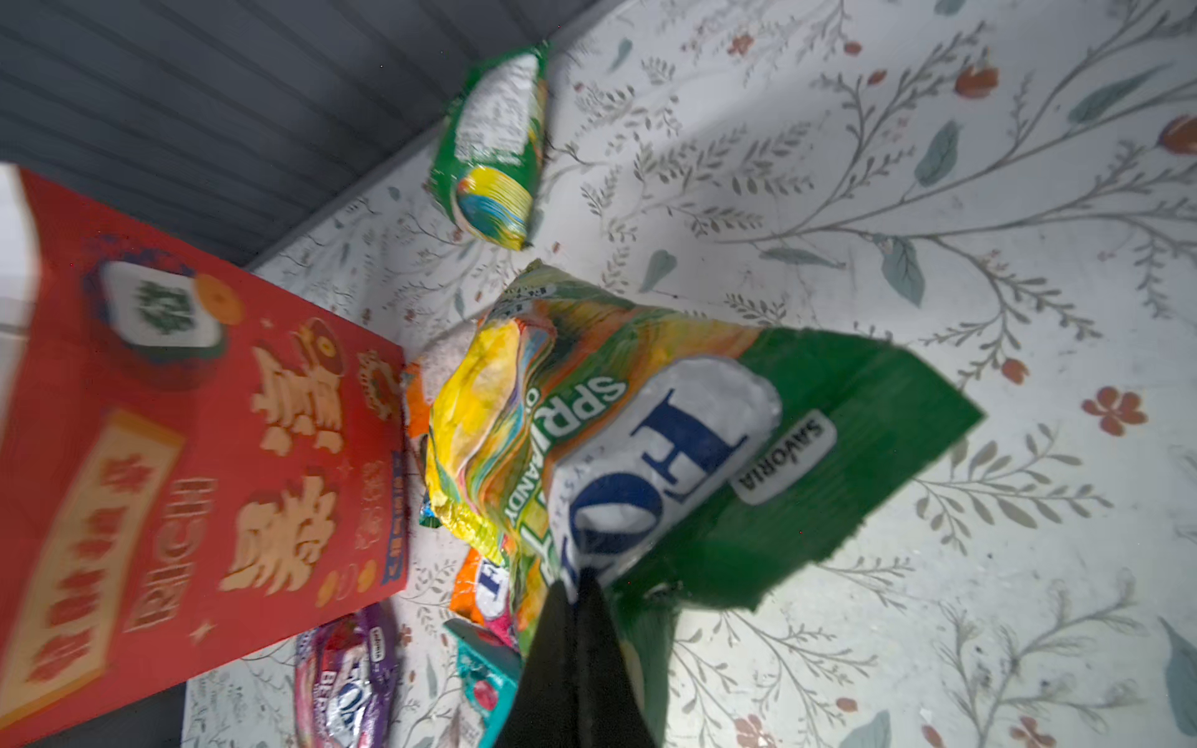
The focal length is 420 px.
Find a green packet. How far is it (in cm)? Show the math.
Location: (488, 162)
Edges: (447, 127), (543, 149)
Apparent size = sqrt((543 - 447)^2 + (149 - 127)^2) = 98 px
Real size: about 7.9 cm
Distance from the camera = focal length * real size / apparent size = 420 * 7.9 / 98 = 33.9 cm
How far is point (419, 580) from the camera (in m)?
0.362
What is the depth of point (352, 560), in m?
0.303
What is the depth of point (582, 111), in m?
0.334
